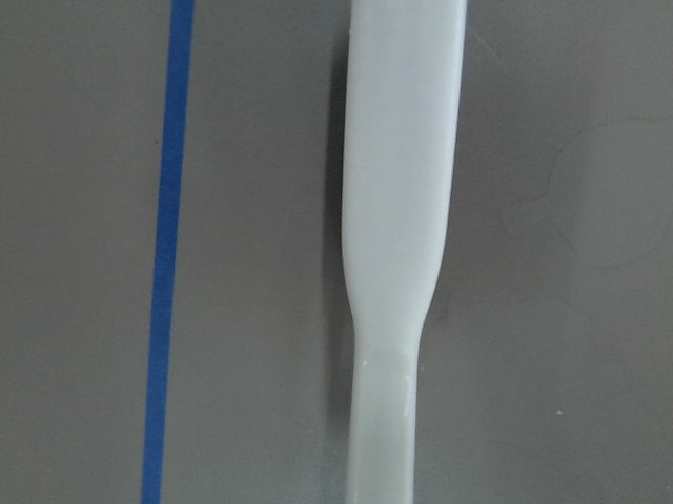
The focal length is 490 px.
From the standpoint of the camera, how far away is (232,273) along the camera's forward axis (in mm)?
230

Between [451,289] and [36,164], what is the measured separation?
0.658 feet

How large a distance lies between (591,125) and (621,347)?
0.350 feet

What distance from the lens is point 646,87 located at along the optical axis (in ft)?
0.70

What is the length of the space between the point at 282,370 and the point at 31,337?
4.84 inches

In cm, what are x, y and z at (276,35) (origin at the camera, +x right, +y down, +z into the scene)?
(-2.7, -9.4, 21.2)

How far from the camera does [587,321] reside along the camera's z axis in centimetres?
23.2

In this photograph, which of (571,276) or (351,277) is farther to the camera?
(571,276)

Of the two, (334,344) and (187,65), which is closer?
(187,65)

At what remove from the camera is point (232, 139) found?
22.0 centimetres

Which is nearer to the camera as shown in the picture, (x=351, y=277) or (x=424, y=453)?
(x=351, y=277)

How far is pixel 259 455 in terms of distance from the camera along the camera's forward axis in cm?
24.4

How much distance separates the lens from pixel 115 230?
0.23 m

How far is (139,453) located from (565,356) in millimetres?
216

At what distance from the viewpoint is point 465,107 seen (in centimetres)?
21.6

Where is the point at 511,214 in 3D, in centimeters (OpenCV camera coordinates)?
(8.0, -1.6, 22.4)

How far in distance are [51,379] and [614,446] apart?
282mm

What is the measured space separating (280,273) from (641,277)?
17.0 cm

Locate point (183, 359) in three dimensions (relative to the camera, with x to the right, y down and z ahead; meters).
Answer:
(-0.075, 0.053, 0.237)

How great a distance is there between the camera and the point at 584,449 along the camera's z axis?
0.795ft

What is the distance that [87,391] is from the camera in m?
0.24
